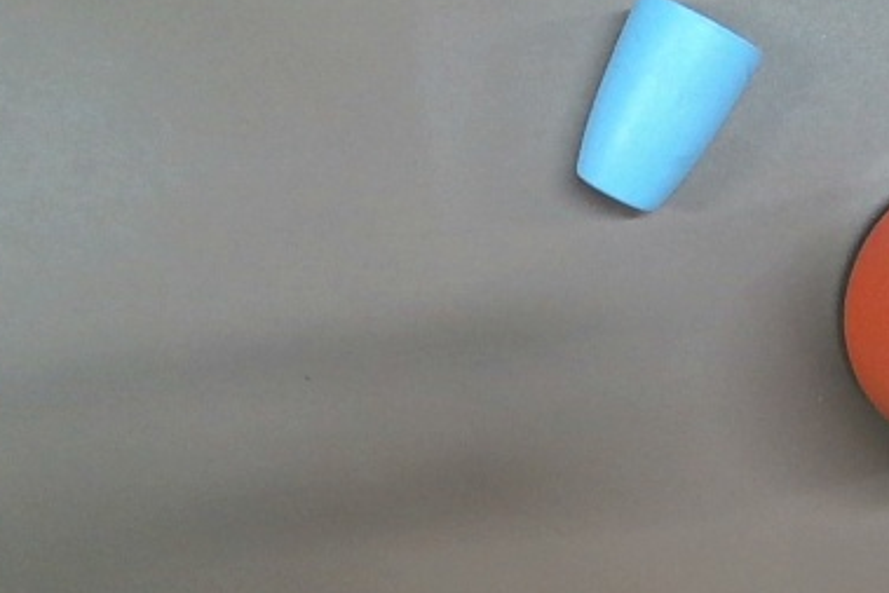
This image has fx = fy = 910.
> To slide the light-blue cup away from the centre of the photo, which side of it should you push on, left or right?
left
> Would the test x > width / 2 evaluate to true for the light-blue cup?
yes
